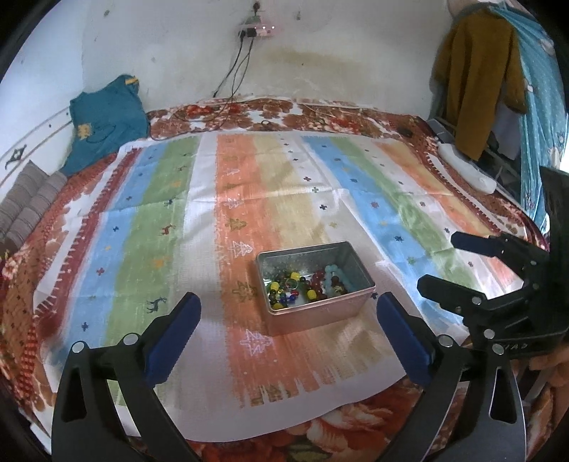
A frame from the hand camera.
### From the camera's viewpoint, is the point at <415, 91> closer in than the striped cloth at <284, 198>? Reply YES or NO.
NO.

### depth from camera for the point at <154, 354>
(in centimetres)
About 6.1 centimetres from the camera.

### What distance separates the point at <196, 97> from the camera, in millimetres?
Close to 865 millimetres.

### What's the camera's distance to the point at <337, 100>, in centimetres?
Roughly 101.4 centimetres from the viewpoint.

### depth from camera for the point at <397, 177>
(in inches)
Roughly 25.7 inches.

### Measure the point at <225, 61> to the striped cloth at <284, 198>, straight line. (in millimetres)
Roughly 845 millimetres.

